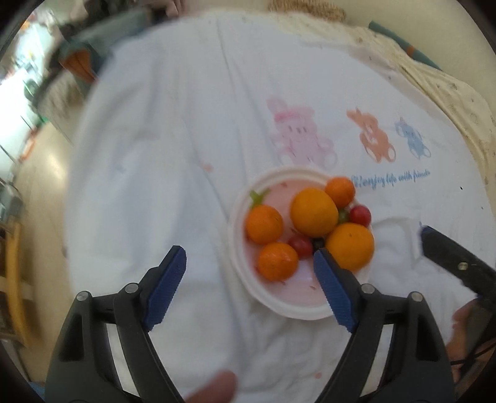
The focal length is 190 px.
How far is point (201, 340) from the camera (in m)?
0.156
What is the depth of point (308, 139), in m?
0.302
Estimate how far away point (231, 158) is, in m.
0.265
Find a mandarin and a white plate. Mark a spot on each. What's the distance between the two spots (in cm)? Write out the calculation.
Mandarin: at (278, 262), depth ≈ 18.7 cm
White plate: at (297, 313), depth ≈ 17.1 cm
Offset in the image plane ≈ 6.0 cm
Depth offset = 18.7 − 17.1 = 1.6 cm
Distance = √(offset in the image plane² + depth offset²) = √(6.0² + 1.6²) = 6.2 cm
